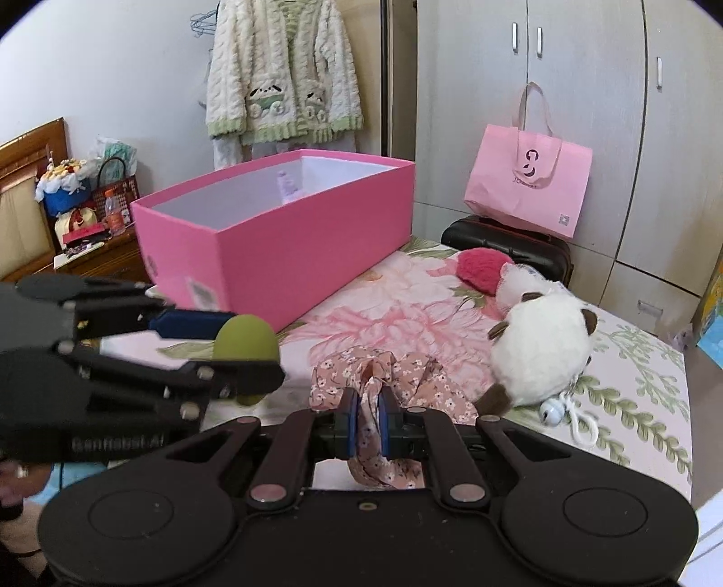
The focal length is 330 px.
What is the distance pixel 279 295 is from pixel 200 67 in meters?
1.578

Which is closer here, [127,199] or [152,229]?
[152,229]

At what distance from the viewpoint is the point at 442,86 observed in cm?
83.9

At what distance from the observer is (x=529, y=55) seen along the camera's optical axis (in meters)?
0.634

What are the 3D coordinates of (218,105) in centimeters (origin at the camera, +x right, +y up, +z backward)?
(-44.7, 65.2, -79.7)

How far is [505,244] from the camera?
31.51 inches

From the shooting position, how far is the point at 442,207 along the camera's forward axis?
106.8cm

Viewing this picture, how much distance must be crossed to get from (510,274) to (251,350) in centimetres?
23.3

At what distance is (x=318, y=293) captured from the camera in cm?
32.3

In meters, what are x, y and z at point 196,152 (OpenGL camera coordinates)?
(-0.813, 0.806, -1.322)

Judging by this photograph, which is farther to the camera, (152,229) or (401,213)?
(401,213)

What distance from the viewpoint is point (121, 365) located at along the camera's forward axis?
100 mm

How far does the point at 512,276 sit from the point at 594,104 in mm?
798

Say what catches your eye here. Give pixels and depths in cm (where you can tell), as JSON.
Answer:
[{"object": "white plush", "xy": [540, 348], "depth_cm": 19.3}, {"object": "floral scrunchie", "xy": [374, 375]}]

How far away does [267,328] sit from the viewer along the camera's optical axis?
19.0 cm

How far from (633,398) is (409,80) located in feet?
4.291

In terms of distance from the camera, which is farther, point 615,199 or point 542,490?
point 615,199

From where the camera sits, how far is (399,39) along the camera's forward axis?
0.930m
